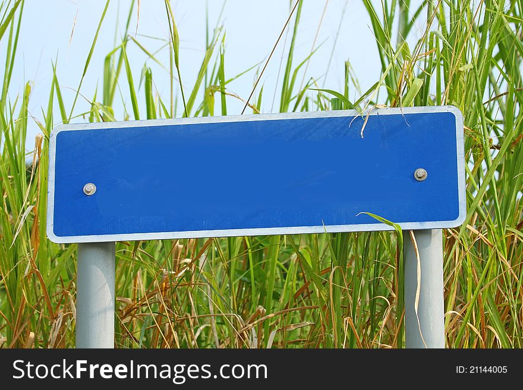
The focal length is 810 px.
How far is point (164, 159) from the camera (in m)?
1.503
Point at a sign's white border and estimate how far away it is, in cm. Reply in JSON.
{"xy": [257, 230], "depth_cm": 147.2}
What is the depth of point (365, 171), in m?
1.466
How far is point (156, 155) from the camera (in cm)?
150.4
